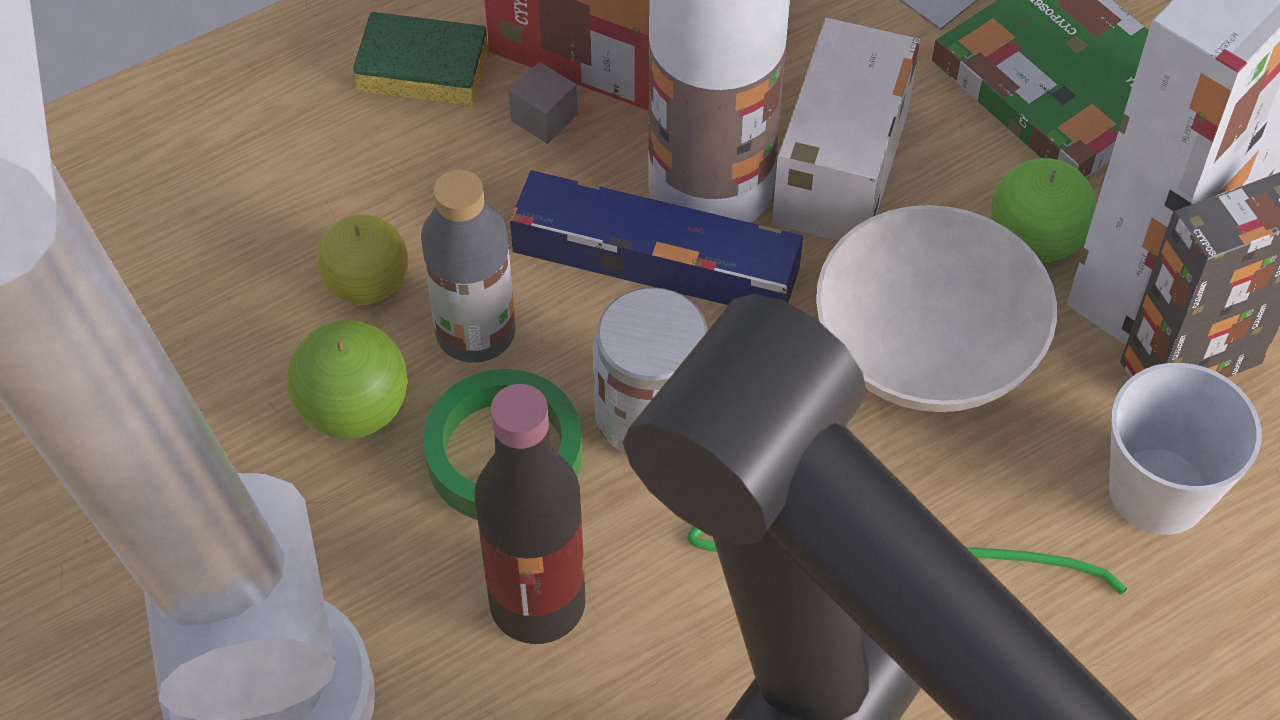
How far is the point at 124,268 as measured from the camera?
4.785ft

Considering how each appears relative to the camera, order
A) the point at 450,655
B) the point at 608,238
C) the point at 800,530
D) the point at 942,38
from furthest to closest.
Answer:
1. the point at 942,38
2. the point at 608,238
3. the point at 450,655
4. the point at 800,530

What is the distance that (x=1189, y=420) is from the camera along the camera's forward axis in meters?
1.350

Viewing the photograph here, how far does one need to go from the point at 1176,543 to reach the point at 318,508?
1.786ft

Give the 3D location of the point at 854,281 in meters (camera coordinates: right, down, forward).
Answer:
(0.144, -0.053, 1.426)

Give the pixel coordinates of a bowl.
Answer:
(938,306)

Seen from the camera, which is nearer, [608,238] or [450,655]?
[450,655]

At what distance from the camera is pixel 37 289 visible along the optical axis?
0.846 metres

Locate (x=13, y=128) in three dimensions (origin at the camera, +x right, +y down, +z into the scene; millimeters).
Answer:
(-224, -83, 763)

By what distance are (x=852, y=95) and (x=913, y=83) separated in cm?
12.3

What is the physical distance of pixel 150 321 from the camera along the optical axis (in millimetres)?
1435

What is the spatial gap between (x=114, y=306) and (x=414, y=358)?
0.527m

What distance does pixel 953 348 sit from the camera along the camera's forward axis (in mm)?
1418

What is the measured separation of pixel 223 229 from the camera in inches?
58.12

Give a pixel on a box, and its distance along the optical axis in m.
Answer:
(1213, 285), 1.287 m

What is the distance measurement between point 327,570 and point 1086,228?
0.548 metres

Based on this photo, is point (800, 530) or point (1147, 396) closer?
point (800, 530)

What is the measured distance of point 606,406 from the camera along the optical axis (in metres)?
1.341

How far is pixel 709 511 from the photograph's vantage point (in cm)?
90.8
